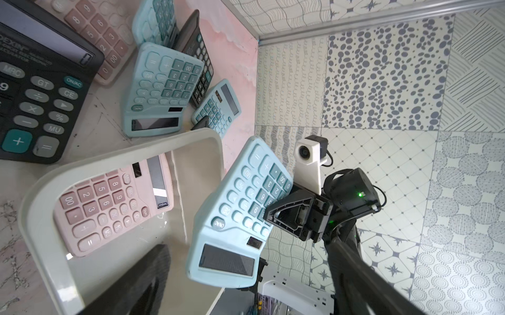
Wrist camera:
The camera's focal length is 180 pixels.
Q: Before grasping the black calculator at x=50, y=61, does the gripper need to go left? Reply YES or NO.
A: YES.
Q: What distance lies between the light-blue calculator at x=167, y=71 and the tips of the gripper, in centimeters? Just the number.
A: 27.9
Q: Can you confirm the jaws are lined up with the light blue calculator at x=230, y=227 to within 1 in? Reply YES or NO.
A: NO.
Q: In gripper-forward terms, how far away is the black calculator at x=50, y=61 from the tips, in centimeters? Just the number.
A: 15.2
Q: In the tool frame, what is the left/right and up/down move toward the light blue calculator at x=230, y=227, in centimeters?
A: 2.1 to the left / 6.8 down
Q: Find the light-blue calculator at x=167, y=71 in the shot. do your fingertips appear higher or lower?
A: Lower.
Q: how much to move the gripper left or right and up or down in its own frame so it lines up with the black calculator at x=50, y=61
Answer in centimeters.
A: 21.7 to the left / 8.5 up
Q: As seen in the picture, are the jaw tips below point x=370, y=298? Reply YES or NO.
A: NO.
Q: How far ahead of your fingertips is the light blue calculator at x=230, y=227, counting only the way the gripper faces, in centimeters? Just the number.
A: 7.7
